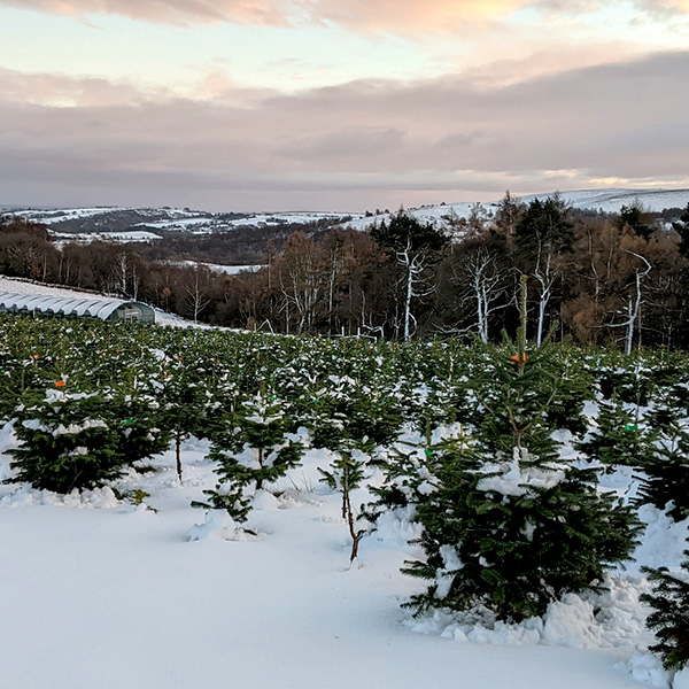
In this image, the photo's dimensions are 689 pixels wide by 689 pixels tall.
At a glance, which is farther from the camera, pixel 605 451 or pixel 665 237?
pixel 665 237

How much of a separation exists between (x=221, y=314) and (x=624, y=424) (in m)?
49.5

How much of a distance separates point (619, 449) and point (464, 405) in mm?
4574

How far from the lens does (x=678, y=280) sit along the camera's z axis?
30.5 metres

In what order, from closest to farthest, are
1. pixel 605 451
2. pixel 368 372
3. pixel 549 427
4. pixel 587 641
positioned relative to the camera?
pixel 587 641 → pixel 549 427 → pixel 605 451 → pixel 368 372

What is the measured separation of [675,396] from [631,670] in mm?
9932

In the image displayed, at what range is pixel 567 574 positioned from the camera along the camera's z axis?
3.30m

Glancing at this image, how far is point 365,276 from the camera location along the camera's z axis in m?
43.8

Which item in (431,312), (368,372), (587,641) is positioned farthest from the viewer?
(431,312)

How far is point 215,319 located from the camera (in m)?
54.8

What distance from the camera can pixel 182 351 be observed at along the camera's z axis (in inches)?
746

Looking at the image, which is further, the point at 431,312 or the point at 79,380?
the point at 431,312

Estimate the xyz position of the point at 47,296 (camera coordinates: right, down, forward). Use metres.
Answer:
(-20.19, -3.24, 39.59)

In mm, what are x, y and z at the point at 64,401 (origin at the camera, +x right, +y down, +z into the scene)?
(-2895, 589, 6027)

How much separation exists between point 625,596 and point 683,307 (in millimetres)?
30908

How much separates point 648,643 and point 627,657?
313mm

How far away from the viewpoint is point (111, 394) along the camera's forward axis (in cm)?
736

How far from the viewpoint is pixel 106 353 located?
17.7m

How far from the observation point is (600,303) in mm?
31031

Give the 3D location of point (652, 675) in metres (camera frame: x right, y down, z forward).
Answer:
(1.44, 1.55, 2.72)

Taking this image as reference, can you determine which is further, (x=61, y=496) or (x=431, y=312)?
(x=431, y=312)

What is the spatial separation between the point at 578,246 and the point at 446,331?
945 centimetres

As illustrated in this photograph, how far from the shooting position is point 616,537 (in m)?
3.25
